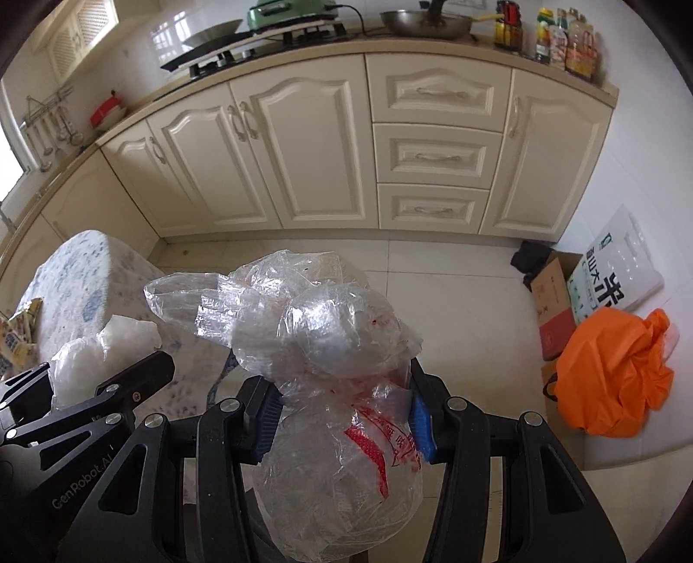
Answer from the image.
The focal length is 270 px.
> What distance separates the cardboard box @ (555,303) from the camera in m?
Approximately 0.667m
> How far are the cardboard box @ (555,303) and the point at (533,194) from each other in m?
Approximately 0.382m
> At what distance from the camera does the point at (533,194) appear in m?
Approximately 0.720m
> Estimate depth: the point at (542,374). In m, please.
Approximately 0.671m
